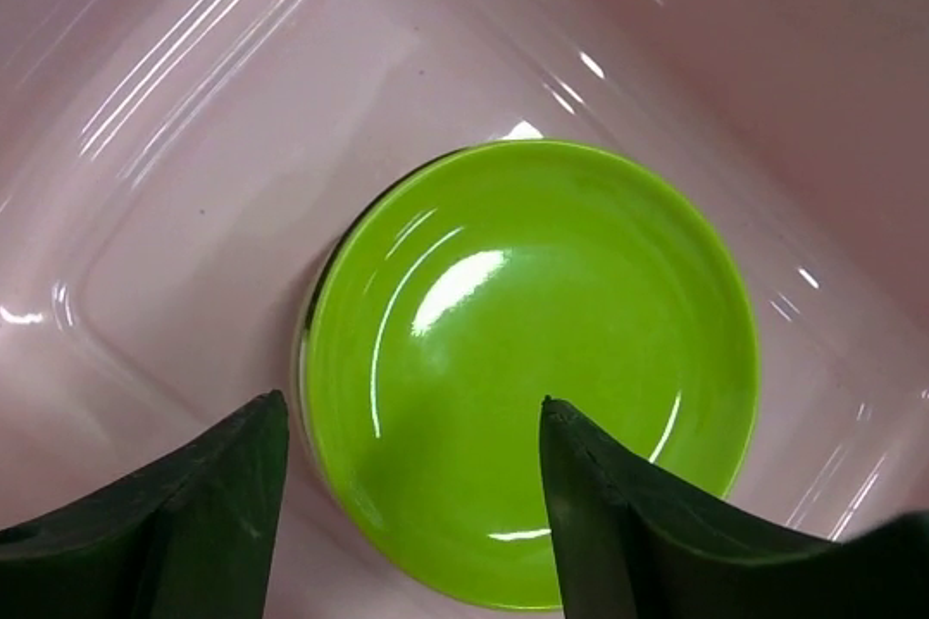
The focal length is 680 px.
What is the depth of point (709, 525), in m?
0.078
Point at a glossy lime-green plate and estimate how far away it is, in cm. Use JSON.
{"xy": [531, 368], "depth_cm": 22.4}
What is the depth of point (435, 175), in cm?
21.3
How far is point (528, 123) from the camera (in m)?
0.281
